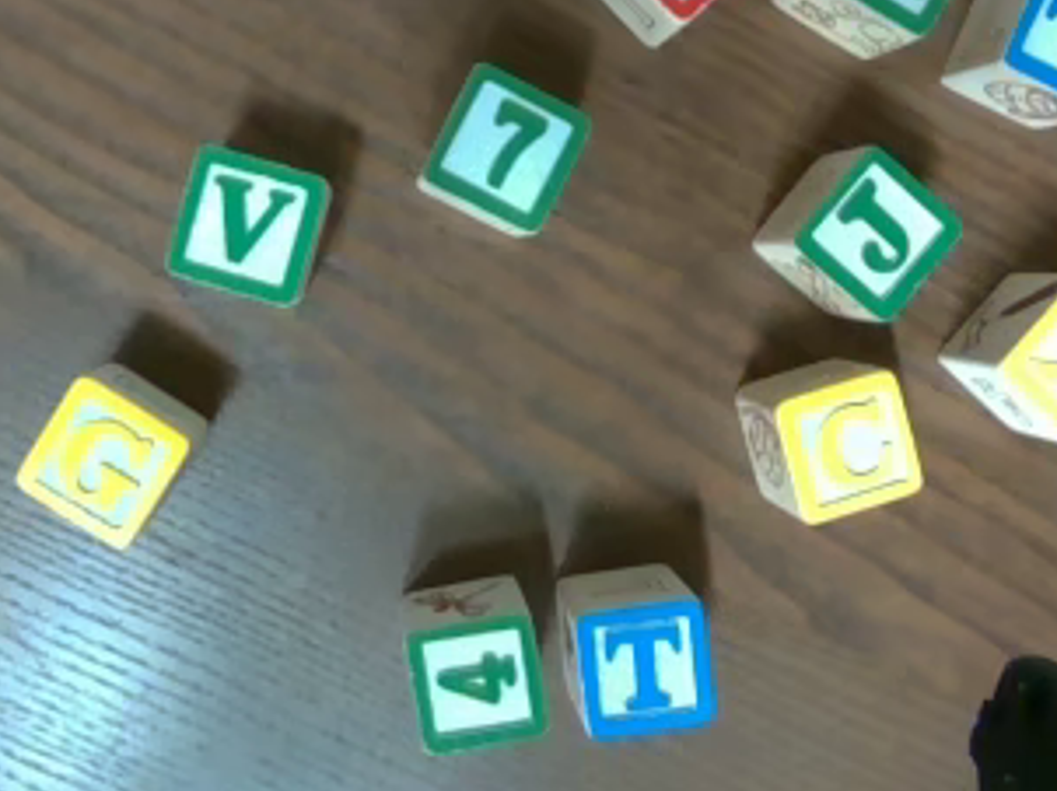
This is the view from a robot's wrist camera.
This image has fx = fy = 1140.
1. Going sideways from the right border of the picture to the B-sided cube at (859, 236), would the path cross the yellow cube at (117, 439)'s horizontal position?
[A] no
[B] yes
A
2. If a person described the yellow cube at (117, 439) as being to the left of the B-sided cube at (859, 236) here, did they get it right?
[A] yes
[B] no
A
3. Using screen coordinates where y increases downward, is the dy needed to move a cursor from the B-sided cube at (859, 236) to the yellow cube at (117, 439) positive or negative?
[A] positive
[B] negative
A
